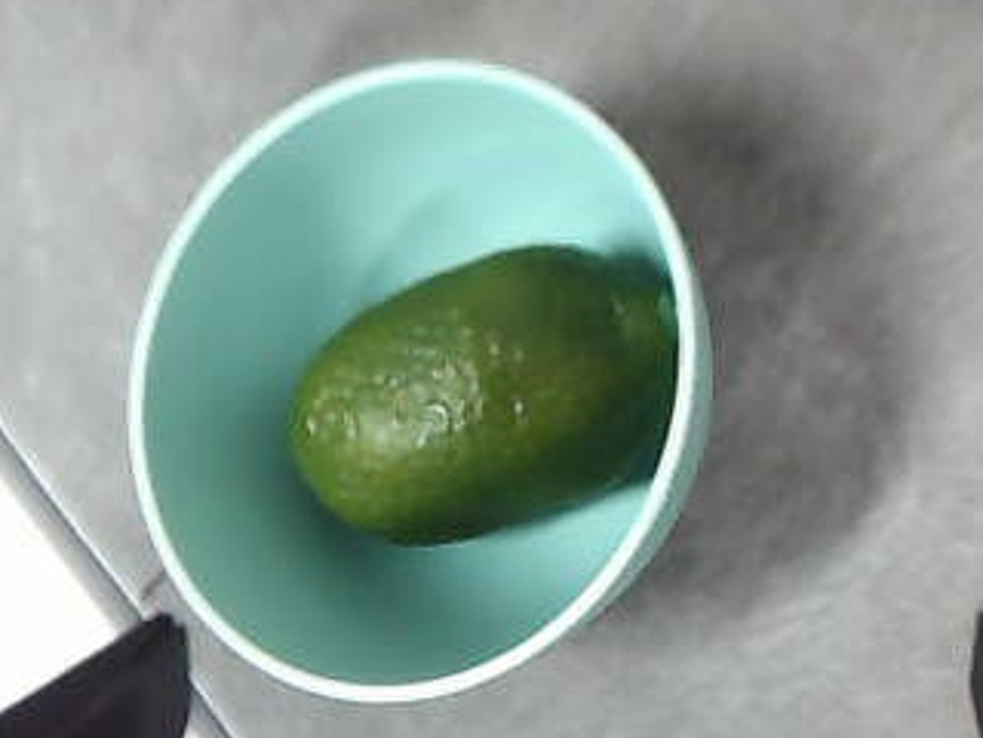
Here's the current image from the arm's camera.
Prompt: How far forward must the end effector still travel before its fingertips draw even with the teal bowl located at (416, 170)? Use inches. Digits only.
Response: 7.1

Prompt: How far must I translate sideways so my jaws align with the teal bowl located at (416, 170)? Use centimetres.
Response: left: 3.5

